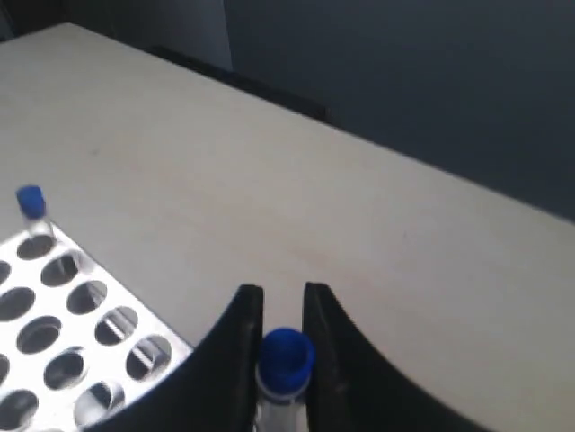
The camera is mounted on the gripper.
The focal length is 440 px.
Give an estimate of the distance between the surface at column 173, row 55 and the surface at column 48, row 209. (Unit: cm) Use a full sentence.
From the surface at column 173, row 55 to the surface at column 48, row 209 it is 84.2 cm.
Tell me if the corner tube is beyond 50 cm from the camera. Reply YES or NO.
NO
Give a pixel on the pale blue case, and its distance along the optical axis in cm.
I'd need a view that shows the pale blue case, and this one doesn't.
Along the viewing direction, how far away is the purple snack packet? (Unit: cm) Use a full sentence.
There isn't a purple snack packet in this view.
